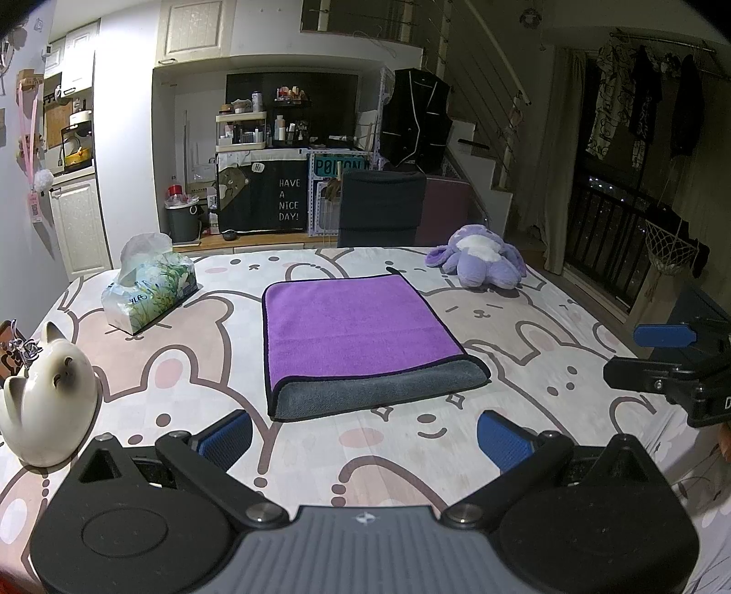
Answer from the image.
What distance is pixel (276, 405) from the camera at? About 37.8 cm
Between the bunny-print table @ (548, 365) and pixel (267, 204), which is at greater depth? Pixel (267, 204)
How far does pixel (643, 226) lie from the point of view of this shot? About 194.5 cm
